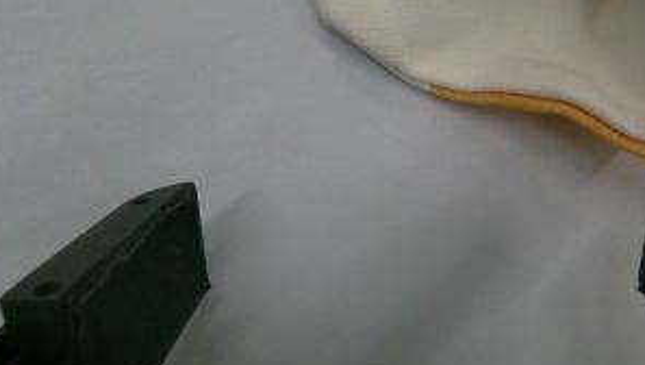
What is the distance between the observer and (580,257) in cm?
11.8

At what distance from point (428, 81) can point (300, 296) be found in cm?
6.2

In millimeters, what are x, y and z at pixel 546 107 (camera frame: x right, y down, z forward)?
(54, -18, 109)

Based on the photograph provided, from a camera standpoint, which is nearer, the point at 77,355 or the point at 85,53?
the point at 77,355

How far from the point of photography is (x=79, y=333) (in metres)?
0.063

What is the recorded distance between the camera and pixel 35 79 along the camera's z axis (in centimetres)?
11.9

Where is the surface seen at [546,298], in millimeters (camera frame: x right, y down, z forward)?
(57, 30, 116)

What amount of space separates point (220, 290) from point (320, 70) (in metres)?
0.060

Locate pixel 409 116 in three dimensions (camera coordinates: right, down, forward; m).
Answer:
(0.023, -0.017, 0.122)

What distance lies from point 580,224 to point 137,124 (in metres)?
0.116

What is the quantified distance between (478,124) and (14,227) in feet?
0.373

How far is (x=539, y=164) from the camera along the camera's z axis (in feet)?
0.399

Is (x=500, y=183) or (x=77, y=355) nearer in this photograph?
(x=77, y=355)

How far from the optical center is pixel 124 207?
0.084m

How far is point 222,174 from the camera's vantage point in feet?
0.386

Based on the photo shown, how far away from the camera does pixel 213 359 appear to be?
11.1 centimetres

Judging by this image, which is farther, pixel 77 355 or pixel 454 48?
pixel 454 48

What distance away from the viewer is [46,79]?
12.0 cm

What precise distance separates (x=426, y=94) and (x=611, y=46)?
0.166 ft

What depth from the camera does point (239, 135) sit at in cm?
11.9

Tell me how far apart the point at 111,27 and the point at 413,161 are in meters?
0.083
